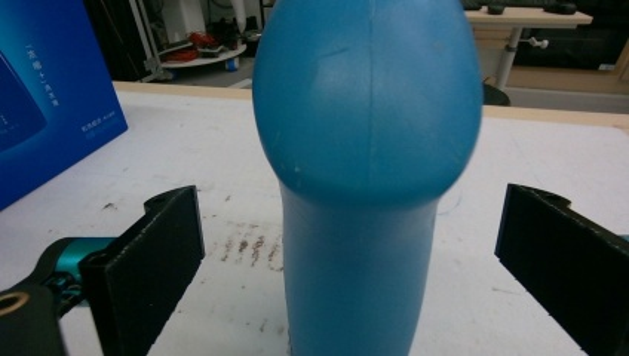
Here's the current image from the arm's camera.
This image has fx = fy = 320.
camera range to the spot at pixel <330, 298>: 3 inches
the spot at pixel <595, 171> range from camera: 12 inches
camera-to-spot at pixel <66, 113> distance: 13 inches
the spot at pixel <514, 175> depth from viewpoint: 12 inches
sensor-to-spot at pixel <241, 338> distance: 7 inches
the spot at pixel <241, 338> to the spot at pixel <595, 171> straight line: 14 inches
